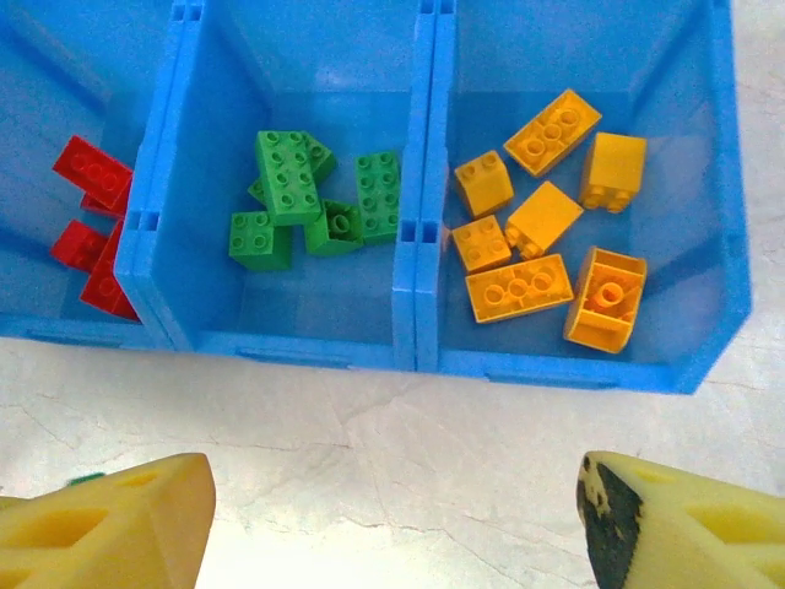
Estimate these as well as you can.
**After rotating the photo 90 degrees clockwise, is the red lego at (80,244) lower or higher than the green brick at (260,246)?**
Higher.

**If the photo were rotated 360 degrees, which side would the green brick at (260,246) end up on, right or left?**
Left.

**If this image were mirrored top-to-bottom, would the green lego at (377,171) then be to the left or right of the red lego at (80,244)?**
Right.

